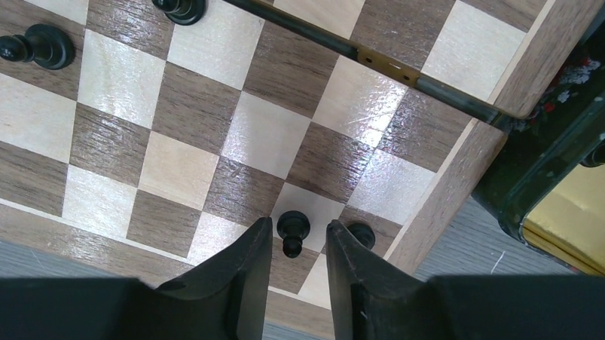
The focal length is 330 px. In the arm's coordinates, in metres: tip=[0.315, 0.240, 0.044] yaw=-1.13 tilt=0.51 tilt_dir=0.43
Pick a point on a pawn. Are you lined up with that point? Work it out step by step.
Pawn: pixel (44, 47)
Spot straight below the gripper: (296, 224)
Error right in the picture ≈ -0.088 m
Error up in the picture ≈ 0.075 m
Picture right, in the arm's axes = (cos(yaw), sin(yaw)) = (cos(-1.13), sin(-1.13)) = (0.427, -0.904)
Picture up, in the arm's axes = (-sin(yaw), cos(yaw)) = (0.904, 0.427)
Move = error right · picture right + error up · picture up = -0.088 · (0.427, -0.904) + 0.075 · (0.904, 0.427) = (0.030, 0.112) m
Target = tip + move = (0.315, 0.240) + (0.030, 0.112) = (0.345, 0.352) m
Length of the move = √(0.030² + 0.112²) = 0.116 m
Lined up (within 0.02 m)? 0.116 ≥ 0.02, so no
